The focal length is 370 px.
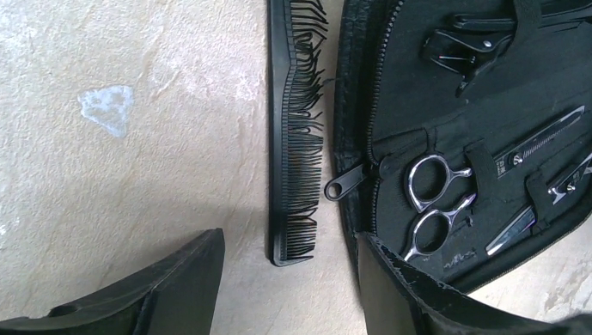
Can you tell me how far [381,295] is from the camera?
0.322 feet

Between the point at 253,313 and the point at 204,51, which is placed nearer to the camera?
the point at 204,51

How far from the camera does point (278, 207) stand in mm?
157

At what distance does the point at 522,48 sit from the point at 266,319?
0.181m

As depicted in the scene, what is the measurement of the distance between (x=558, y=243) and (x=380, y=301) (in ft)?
0.788

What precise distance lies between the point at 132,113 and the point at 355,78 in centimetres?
8.5

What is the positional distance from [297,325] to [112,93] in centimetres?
13.0

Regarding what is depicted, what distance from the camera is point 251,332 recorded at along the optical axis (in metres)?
0.166

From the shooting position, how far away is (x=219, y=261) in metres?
0.137

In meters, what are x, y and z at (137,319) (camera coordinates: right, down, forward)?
(-0.031, 0.030, 0.072)

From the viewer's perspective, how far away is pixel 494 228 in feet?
0.699

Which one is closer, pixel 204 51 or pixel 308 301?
pixel 204 51

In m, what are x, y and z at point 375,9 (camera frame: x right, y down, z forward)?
(0.031, -0.060, 0.141)

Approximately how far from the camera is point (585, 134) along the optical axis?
238 millimetres

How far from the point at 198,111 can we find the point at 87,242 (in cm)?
6.1

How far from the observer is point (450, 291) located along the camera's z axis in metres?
0.085

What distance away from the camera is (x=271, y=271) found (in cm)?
16.4

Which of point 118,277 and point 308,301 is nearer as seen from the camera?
point 118,277

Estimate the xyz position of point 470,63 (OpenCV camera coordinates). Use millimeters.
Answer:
(77, -46, 161)

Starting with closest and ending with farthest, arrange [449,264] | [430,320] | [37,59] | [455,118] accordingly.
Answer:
[430,320] < [37,59] < [455,118] < [449,264]

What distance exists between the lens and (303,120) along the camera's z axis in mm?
154

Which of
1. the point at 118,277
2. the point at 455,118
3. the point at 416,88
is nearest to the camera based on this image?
the point at 118,277

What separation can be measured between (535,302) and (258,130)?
0.256 metres
